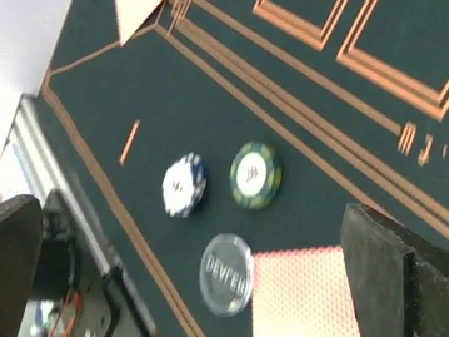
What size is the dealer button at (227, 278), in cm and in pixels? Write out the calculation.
Actual span ~ 5.3 cm
Endpoints: (227, 233), (227, 316)
Apparent span = 316 - 233 = 83 px
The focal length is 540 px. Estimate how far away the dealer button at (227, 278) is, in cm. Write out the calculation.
Distance from the camera = focal length * actual span / apparent span = 540 * 5.3 / 83 = 34.5 cm
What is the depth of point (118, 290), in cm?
46.5
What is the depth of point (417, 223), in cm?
25.7
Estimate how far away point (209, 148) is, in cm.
39.5
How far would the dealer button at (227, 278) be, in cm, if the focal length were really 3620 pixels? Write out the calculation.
Distance from the camera = focal length * actual span / apparent span = 3620 * 5.3 / 83 = 231.2 cm
